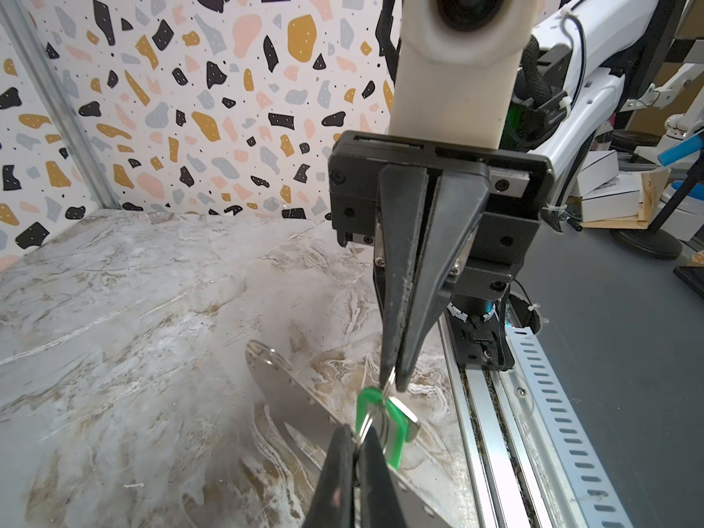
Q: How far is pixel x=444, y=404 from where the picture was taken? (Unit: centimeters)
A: approx. 32.8 cm
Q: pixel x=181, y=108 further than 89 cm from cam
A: no
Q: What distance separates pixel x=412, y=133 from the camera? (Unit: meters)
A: approx. 0.139 m
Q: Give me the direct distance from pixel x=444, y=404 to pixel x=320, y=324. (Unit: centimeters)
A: approx. 18.6 cm
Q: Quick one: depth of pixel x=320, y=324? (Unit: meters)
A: approx. 0.418 m
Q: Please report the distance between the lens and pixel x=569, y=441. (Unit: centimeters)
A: approx. 29.6 cm
